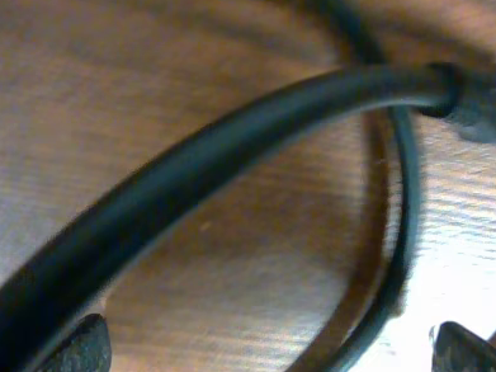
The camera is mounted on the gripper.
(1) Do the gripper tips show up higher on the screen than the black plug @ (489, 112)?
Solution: No.
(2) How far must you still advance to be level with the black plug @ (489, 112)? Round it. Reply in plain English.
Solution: The remaining forward travel before the fingers are even with the black plug @ (489, 112) is 2 centimetres.
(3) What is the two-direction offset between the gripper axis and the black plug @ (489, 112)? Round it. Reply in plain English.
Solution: In gripper coordinates, pointing the fingers straight at the black plug @ (489, 112) calls for a shift of 5 centimetres to the right and 5 centimetres up.
